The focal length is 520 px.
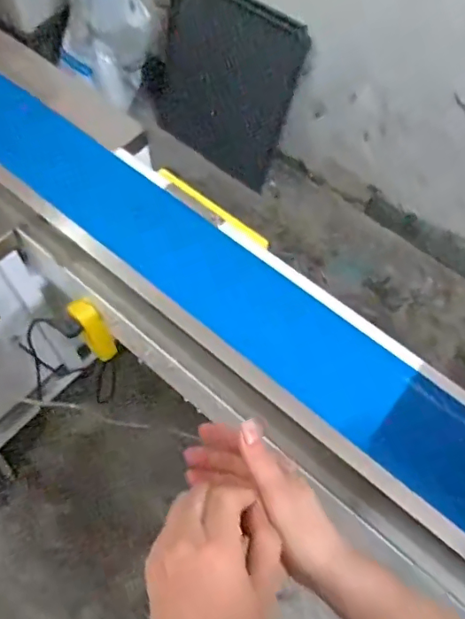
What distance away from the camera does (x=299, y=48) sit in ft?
4.92

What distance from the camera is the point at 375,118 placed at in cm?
150.4

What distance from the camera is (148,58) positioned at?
184.1 centimetres

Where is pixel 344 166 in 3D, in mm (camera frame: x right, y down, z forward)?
(349, -450, 1644)

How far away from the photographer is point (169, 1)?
66.30 inches

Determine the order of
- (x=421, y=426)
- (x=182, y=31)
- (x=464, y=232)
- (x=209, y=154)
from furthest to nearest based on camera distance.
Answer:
1. (x=209, y=154)
2. (x=182, y=31)
3. (x=464, y=232)
4. (x=421, y=426)

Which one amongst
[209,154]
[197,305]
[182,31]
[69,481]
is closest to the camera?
[197,305]

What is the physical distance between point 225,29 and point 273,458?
62.82 inches

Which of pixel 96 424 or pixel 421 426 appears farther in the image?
pixel 96 424

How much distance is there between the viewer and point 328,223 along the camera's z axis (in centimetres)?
176.2

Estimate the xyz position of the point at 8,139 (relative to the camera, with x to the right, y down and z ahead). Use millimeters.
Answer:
(-432, -327, 984)

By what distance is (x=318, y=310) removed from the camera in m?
0.83

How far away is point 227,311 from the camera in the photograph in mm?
901

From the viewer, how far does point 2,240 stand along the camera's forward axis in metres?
0.88

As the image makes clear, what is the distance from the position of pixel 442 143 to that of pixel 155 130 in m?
1.06

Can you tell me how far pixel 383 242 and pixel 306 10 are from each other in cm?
71.2

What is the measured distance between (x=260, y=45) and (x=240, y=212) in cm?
57.2

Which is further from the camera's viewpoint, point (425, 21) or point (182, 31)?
point (182, 31)

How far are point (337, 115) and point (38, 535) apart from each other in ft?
4.77

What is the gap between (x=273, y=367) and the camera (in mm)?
871

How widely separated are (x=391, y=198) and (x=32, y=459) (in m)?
1.29

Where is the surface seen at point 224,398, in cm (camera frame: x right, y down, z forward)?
(-1.2, 13.2, 76.3)
